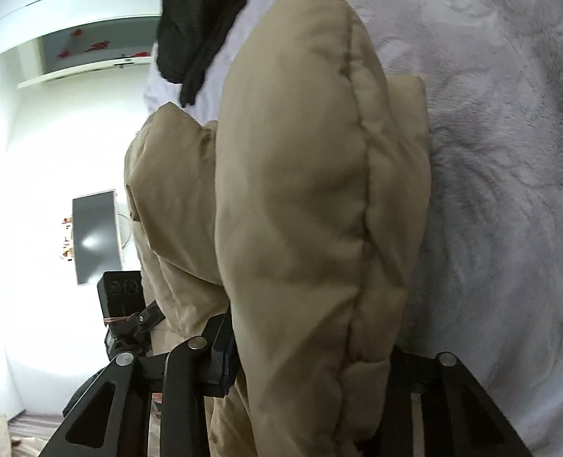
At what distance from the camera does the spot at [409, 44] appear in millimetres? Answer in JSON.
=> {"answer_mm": 81}
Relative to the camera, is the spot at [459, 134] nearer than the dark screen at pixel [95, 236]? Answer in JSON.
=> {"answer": true}
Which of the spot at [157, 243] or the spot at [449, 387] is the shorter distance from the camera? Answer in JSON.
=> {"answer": "spot at [449, 387]"}
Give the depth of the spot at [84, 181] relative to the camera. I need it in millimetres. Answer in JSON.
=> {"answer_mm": 1503}
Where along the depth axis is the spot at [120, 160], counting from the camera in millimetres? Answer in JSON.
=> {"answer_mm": 1716}
